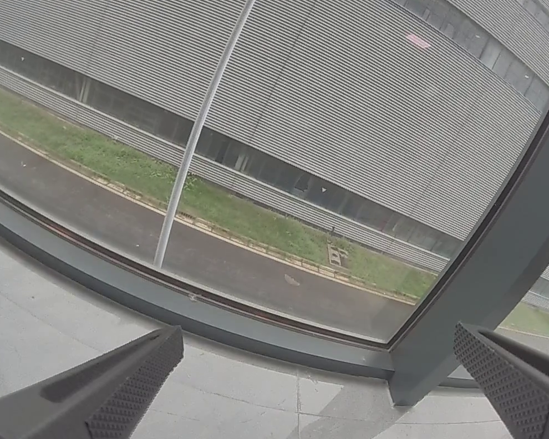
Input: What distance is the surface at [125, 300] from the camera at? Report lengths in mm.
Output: 605
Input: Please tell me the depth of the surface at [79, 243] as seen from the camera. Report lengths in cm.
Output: 63.1
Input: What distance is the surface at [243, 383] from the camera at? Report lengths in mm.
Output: 572
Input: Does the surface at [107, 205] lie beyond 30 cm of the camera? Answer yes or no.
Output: yes
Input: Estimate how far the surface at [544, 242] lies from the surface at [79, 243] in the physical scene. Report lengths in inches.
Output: 39.1
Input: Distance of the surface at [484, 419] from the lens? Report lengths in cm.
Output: 63.4
